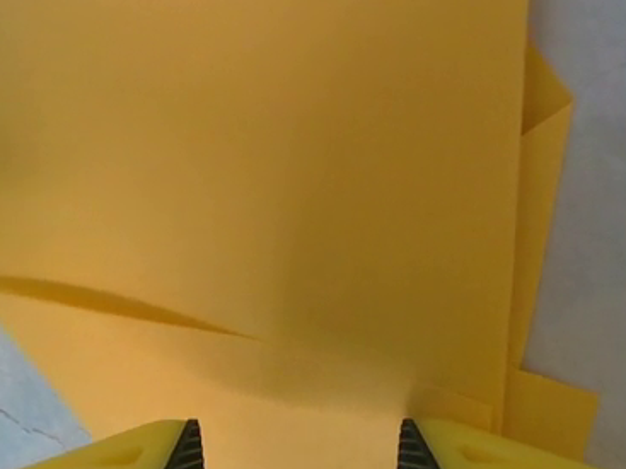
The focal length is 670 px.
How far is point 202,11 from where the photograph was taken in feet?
0.308

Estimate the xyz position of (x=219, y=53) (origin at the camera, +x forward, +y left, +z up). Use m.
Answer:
(0.095, 0.013, 0.026)

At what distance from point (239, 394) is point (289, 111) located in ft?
0.170

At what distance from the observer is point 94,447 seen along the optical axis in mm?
80

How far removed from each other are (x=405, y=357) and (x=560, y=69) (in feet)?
0.142

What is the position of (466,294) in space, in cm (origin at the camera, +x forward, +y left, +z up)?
(8.6, -1.9, -0.7)

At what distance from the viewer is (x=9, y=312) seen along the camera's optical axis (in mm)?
154

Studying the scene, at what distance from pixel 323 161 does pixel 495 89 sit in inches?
0.99

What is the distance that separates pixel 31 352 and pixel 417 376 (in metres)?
0.101

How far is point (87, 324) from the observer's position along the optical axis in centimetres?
13.8

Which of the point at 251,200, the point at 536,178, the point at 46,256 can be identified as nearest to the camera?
the point at 536,178

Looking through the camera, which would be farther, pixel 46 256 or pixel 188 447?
pixel 46 256

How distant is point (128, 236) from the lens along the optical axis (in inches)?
4.72

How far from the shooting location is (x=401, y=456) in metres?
0.091

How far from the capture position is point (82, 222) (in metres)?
0.127

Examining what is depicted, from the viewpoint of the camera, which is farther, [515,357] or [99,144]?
[99,144]

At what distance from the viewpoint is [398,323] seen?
0.093 m
